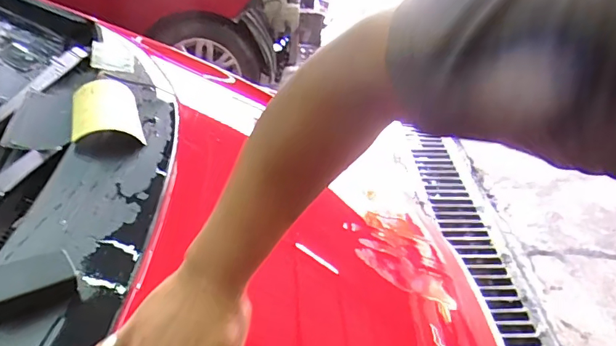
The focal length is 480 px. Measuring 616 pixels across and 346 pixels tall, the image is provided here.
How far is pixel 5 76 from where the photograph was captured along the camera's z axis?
0.829 m

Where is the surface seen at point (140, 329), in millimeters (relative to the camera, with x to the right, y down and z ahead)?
(-149, 139, 423)

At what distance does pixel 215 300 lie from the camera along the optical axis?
0.426 meters

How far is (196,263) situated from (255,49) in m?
2.492

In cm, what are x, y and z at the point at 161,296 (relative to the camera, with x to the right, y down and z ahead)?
(-13.2, 11.2, 43.0)

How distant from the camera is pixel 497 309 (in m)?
1.714

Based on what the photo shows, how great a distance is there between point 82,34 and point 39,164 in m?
0.502

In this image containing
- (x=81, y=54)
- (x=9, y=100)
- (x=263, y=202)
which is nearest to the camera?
(x=263, y=202)

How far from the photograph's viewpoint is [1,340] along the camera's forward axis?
432mm

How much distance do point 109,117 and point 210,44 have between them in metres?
1.975

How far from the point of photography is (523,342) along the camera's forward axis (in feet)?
5.302

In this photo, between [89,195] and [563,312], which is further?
[563,312]

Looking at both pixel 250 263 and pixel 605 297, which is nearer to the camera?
pixel 250 263

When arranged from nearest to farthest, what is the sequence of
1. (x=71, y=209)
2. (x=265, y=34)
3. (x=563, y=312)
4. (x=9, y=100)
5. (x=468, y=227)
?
(x=71, y=209) → (x=9, y=100) → (x=563, y=312) → (x=468, y=227) → (x=265, y=34)

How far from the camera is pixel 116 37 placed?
101.1 centimetres

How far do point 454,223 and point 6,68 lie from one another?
1768 millimetres

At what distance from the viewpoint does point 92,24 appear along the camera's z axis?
41.65 inches

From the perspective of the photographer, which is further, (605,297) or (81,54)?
(605,297)

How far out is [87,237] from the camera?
1.773 ft

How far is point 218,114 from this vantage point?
1.021 m

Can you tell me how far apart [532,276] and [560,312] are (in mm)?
172

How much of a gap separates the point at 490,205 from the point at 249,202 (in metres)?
2.012

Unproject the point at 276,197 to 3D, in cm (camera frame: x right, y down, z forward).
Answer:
(-2.7, 2.1, 40.7)
